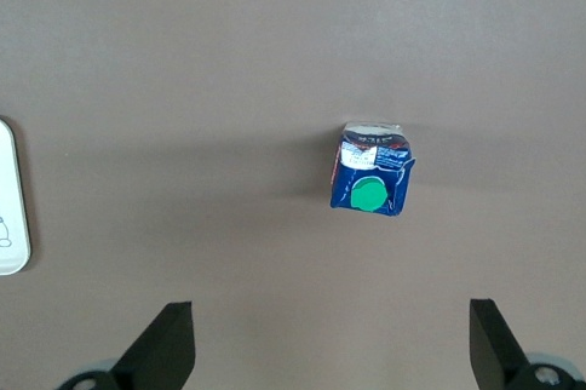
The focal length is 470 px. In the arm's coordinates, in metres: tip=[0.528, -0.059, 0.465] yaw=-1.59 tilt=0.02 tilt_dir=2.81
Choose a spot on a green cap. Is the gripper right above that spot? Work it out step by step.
Green cap: at (368, 190)
Where the gripper would land: (349, 165)
Gap right in the picture: about 0.017 m
Gap up in the picture: about -0.024 m
Picture right, in the arm's axes = (cos(yaw), sin(yaw)) = (cos(-1.59), sin(-1.59)) = (-0.019, -1.000)
Picture up, in the arm's axes = (-sin(yaw), cos(yaw)) = (1.000, -0.019)
Move = gap right * picture right + gap up * picture up = 0.017 * (-0.019, -1.000) + (-0.024) * (1.000, -0.019) = (-0.024, -0.017) m
Target = tip + move = (0.528, -0.059) + (-0.024, -0.017) = (0.504, -0.076) m
Distance to move = sqrt((-0.024)^2 + (-0.017)^2) = 0.029 m
Lined up (within 0.02 m)? 0.029 >= 0.02, so no
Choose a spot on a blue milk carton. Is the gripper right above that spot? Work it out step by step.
Blue milk carton: at (374, 159)
Where the gripper would land: (349, 165)
Gap right in the picture: about 0.024 m
Gap up in the picture: about 0.005 m
Picture right, in the arm's axes = (cos(yaw), sin(yaw)) = (cos(-1.59), sin(-1.59)) = (-0.019, -1.000)
Picture up, in the arm's axes = (-sin(yaw), cos(yaw)) = (1.000, -0.019)
Move = gap right * picture right + gap up * picture up = 0.024 * (-0.019, -1.000) + 0.005 * (1.000, -0.019) = (0.005, -0.024) m
Target = tip + move = (0.528, -0.059) + (0.005, -0.024) = (0.533, -0.083) m
Distance to move = sqrt(0.005^2 + (-0.024)^2) = 0.025 m
Lined up (within 0.02 m)? 0.025 >= 0.02, so no
